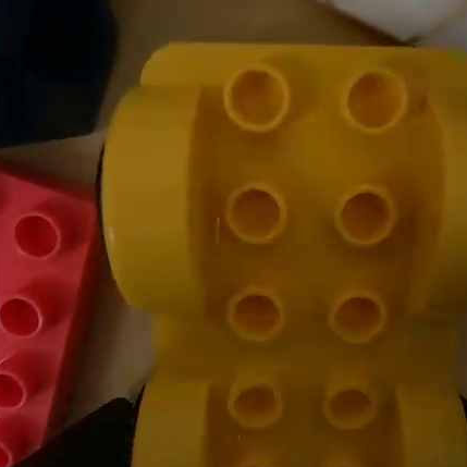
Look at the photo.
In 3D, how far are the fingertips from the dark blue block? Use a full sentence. The dark blue block lies roughly 0.080 m from the fingertips.
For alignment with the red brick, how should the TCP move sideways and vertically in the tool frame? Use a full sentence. The end effector points straight at the red brick after shifting 0.053 m left and 0.029 m up.
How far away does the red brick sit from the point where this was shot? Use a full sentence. In camera coordinates, the red brick has a depth of 0.080 m.
